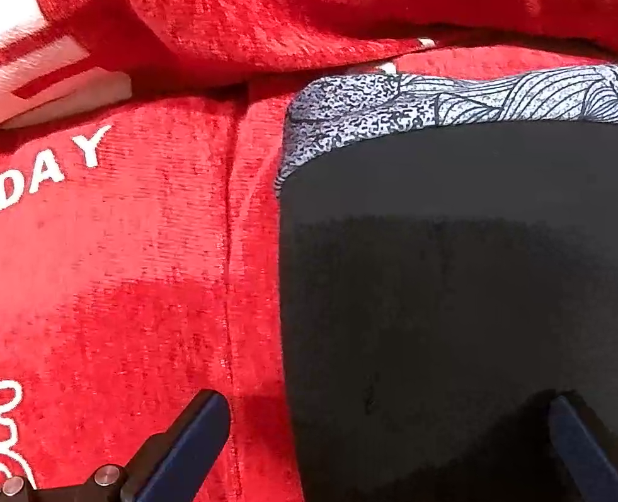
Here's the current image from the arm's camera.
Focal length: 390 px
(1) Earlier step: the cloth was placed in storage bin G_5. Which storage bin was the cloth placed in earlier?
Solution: Storage bin G_5.
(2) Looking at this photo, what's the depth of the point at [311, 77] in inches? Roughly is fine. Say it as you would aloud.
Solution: eight inches
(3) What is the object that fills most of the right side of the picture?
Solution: It is a flat black item with a black-and-white patterned band along its top edge.
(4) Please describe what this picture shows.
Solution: A dark flat item with a patterned top edge lies on red cloth with white printing, and gripper fingers show at the bottom of the view.
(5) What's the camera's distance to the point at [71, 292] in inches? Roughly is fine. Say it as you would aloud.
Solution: eight inches
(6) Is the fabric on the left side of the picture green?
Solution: No, the fabric on the left is red.
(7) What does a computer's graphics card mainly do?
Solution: It produces the images that are shown on the screen.
